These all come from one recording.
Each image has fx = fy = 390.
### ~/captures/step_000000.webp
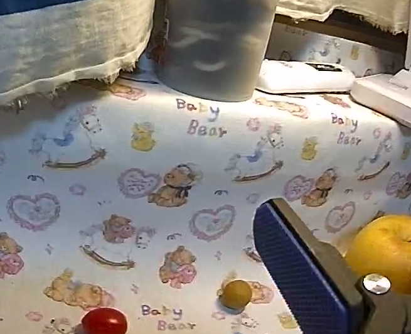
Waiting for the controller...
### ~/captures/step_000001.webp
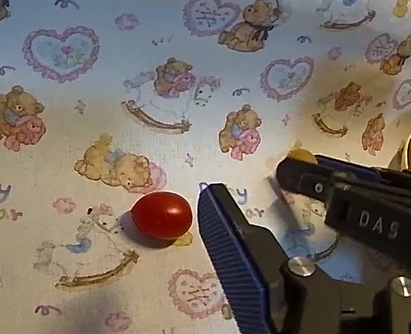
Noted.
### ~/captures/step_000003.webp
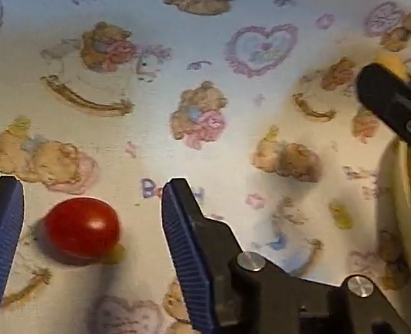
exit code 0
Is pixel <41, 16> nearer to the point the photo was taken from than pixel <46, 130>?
Yes
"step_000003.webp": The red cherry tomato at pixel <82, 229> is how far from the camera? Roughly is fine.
Depth: 133 millimeters.
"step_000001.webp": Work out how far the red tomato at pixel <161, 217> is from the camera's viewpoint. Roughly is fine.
The red tomato at pixel <161, 217> sits about 179 millimeters away.
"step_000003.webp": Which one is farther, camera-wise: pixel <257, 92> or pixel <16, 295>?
pixel <257, 92>
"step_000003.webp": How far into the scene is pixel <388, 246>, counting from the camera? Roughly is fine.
216 millimeters.
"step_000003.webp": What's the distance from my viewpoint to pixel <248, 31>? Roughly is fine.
Looks like 162 millimeters.
